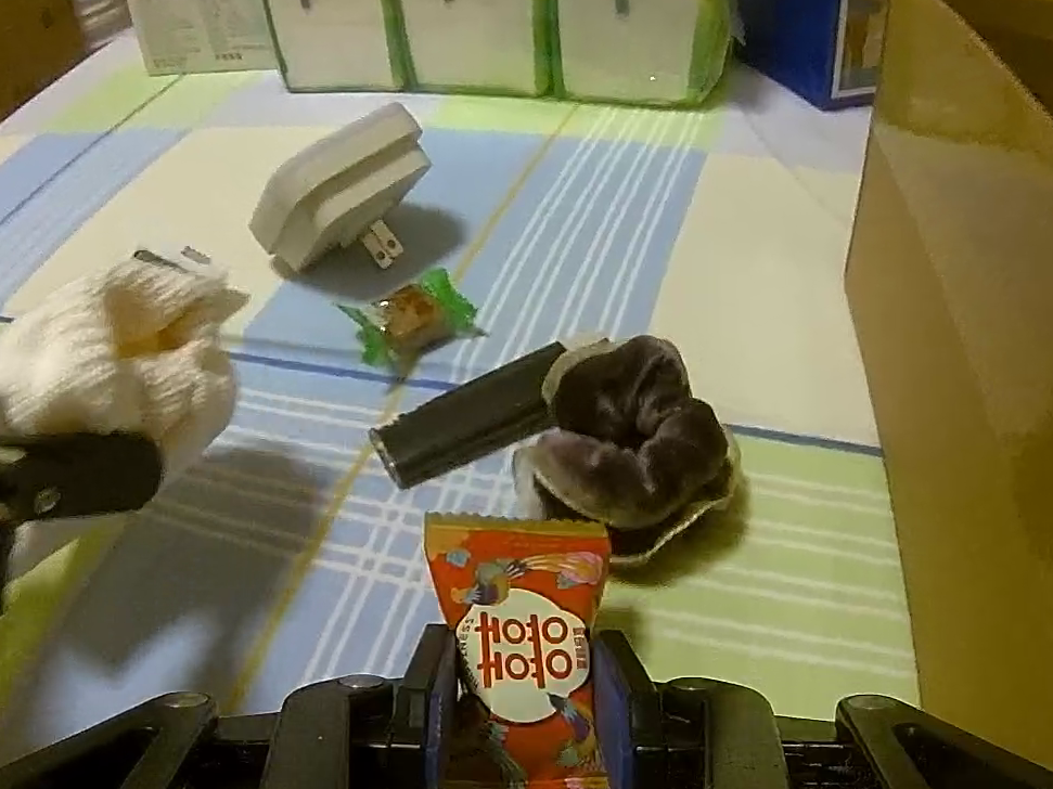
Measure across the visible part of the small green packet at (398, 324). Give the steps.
Real size ≈ 3.9 cm
Opposite edges: (359, 342), (463, 296)
Size in pixels = √((463 - 359)² + (342 - 296)²) = 114 px
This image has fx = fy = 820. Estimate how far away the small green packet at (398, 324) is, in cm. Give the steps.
Distance from the camera = focal length × real size / size in pixels = 820 × 3.9 / 114 = 28.1 cm
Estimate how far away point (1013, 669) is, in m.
0.127
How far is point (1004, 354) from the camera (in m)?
0.139
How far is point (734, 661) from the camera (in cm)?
19.5
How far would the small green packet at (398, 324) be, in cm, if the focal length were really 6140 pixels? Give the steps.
Distance from the camera = focal length × real size / size in pixels = 6140 × 3.9 / 114 = 210.1 cm
